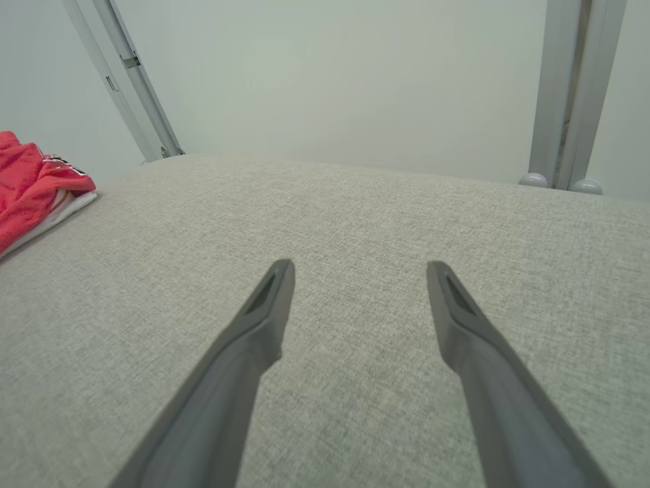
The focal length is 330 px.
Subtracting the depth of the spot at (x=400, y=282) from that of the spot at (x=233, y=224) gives 4.6 inches.
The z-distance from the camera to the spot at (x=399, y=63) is 19.9 inches.
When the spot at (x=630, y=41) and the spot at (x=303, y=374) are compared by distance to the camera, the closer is the spot at (x=303, y=374).
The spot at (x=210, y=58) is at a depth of 29.7 inches.
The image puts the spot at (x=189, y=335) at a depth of 7.4 inches.
